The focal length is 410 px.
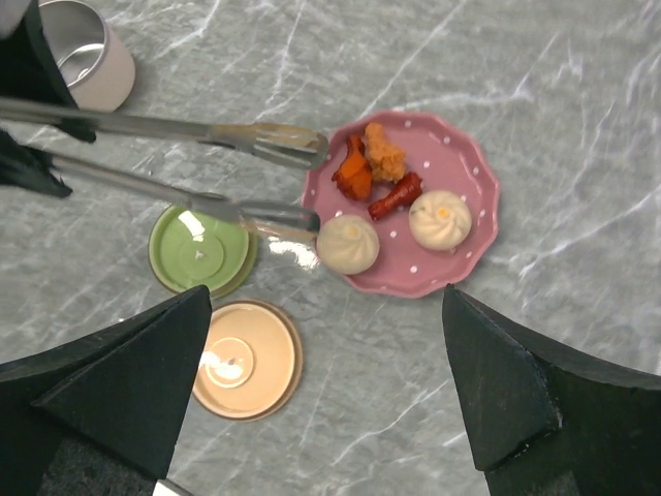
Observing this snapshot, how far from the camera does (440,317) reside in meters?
0.396

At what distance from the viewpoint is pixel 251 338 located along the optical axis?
392 mm

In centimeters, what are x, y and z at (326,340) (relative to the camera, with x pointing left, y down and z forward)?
(1.1, 9.3, 39.8)

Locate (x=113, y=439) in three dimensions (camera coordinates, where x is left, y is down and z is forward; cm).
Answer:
(4.9, 4.2, 8.7)

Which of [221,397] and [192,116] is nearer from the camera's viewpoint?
[221,397]

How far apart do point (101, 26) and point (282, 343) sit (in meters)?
0.402

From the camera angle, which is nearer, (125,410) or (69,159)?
(125,410)

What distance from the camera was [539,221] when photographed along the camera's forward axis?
411 mm

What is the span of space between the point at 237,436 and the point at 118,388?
1.094ft

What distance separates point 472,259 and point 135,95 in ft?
1.398

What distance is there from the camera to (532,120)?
0.438m

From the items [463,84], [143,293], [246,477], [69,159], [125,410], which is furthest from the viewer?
[463,84]

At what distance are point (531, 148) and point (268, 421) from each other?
1.269ft

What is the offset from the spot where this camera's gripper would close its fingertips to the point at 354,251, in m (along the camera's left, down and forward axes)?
(-0.020, -0.013, 0.217)

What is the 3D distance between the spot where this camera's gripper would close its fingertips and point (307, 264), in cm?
26.9

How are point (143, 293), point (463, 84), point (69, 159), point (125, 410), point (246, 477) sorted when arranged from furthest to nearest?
1. point (463, 84)
2. point (143, 293)
3. point (246, 477)
4. point (69, 159)
5. point (125, 410)

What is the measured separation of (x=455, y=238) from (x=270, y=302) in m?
0.192

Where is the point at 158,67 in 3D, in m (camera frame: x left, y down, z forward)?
(0.217, -0.215, 0.487)

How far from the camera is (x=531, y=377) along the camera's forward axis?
0.259 ft

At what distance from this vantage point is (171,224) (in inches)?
16.88

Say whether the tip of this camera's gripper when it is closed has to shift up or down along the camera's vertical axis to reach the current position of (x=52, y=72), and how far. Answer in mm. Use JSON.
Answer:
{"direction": "up", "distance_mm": 123}

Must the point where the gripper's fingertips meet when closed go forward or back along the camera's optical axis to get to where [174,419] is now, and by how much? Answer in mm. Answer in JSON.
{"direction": "back", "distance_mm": 31}

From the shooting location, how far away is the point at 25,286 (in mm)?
433

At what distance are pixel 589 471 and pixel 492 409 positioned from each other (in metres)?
0.036

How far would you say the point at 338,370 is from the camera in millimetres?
391

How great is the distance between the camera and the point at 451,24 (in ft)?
1.552

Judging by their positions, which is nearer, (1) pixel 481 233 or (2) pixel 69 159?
(2) pixel 69 159
